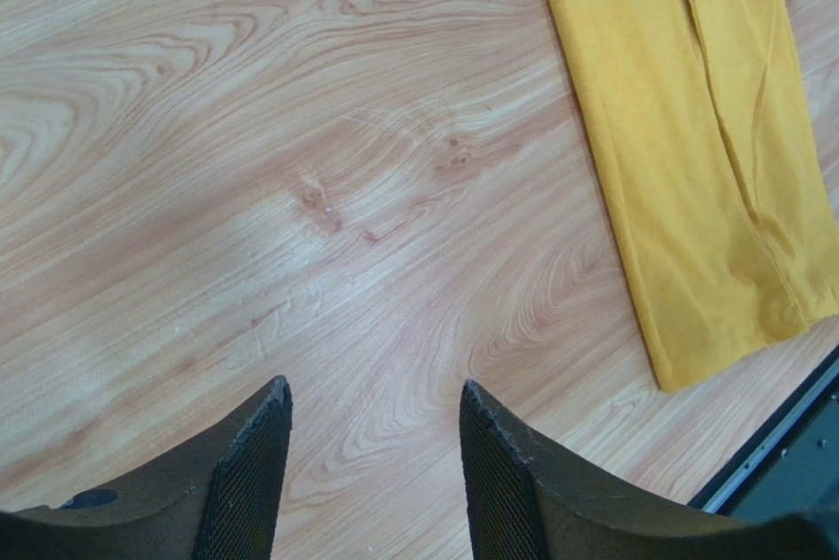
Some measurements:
Sideways, where's the yellow cloth @ (684, 69) compared to the fingertips?
=> Right 21.3 centimetres.
How far should I advance the hand so its fingertips are level with the yellow cloth @ (684, 69)?
=> Approx. 31.2 centimetres.
